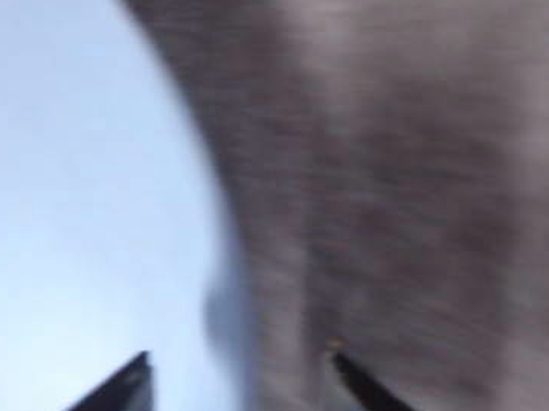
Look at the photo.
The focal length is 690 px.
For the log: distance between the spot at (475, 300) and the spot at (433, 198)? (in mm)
20 mm
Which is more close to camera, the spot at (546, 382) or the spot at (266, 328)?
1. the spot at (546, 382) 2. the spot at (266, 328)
1
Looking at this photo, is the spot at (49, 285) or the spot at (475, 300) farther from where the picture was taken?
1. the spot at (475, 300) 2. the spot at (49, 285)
2
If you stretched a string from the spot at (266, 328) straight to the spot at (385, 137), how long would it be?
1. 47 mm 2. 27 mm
1
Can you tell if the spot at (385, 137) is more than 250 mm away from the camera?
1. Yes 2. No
2
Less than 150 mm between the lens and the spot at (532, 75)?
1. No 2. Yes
2
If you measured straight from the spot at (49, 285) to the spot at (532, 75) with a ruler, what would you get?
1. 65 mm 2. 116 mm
2
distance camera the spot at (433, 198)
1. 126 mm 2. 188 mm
1
